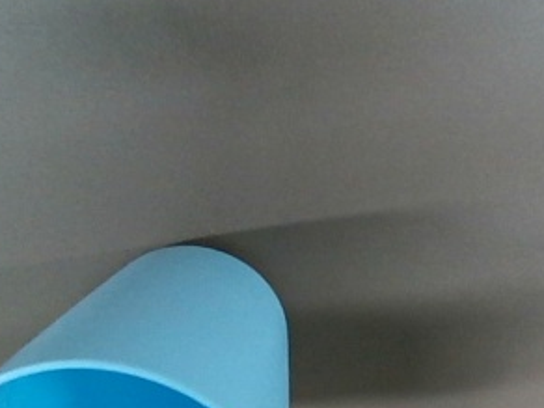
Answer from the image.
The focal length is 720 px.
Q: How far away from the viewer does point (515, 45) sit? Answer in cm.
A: Looking through the camera, point (515, 45) is about 18.8 cm away.
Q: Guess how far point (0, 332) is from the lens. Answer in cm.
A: The distance from the camera to point (0, 332) is 24.4 cm.
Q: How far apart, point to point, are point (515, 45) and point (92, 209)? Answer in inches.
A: The actual distance between point (515, 45) and point (92, 209) is close to 5.1 in.
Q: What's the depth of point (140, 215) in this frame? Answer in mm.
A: Along the camera's viewing axis, point (140, 215) is 222 mm out.
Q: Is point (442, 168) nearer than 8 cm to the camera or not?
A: no
